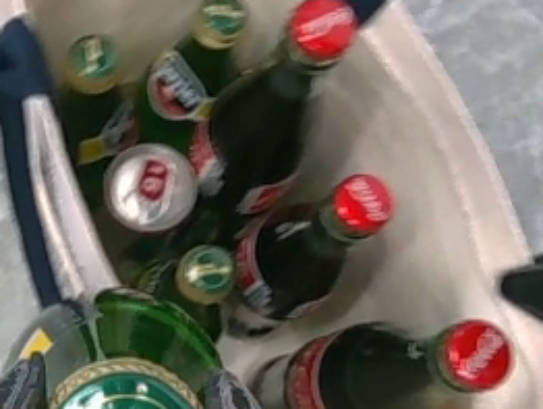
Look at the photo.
### Need depth of the spot at x=398, y=44 from the camera. Measure in mm.
~397 millimetres

### Pick the nearer of the spot at x=237, y=17 and the spot at x=235, y=356.
the spot at x=237, y=17

### From the camera, how far is the spot at x=272, y=113? Measure in mm.
~392 millimetres

### i need the depth for the spot at x=112, y=258
Measure in mm.
~515 millimetres

